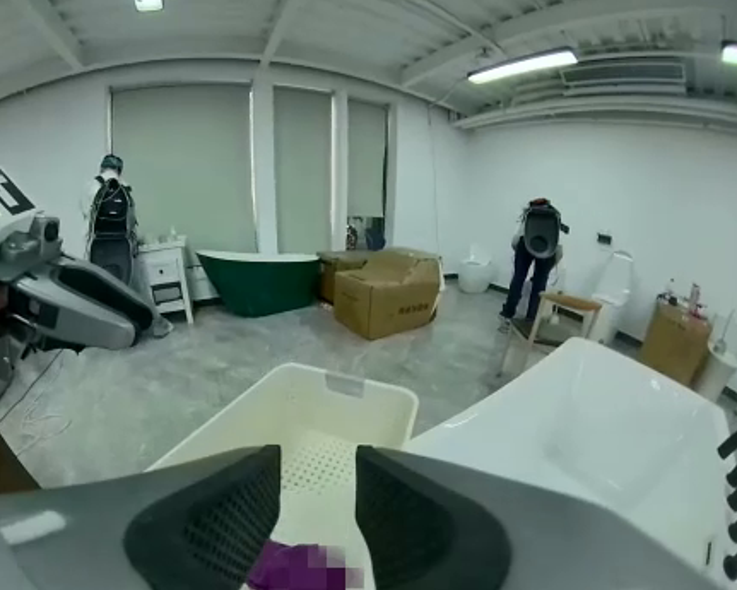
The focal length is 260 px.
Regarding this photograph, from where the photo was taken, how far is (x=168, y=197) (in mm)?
2331

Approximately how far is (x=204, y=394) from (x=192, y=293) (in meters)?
1.83

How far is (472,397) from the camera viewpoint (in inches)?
63.61

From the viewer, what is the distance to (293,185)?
3146mm

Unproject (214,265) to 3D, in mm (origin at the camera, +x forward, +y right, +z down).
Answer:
(2230, -1475, -309)

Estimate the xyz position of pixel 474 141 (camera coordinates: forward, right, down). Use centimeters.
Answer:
(427.8, 194.1, -270.9)

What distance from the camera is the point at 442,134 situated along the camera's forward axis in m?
4.05

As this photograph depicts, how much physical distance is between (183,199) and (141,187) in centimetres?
51.9

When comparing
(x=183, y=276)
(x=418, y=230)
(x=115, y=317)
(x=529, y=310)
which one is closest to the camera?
(x=115, y=317)

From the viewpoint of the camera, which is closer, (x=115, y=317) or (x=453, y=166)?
(x=115, y=317)

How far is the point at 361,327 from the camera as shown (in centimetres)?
228.8

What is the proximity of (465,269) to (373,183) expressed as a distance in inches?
76.89

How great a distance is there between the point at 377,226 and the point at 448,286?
1.55 meters

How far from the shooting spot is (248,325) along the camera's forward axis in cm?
232.5

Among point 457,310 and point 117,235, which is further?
point 457,310

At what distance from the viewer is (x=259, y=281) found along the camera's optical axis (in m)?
2.41

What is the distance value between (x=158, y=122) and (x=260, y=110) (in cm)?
119.7

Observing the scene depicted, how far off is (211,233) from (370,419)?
123.10 inches

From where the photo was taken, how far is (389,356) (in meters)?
2.03

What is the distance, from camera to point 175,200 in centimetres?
238.7

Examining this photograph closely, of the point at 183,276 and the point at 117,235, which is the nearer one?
the point at 117,235

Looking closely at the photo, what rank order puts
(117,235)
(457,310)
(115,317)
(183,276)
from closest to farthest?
(115,317) < (117,235) < (183,276) < (457,310)

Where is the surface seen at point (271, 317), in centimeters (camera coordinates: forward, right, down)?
(257.2, -101.6, 22.7)
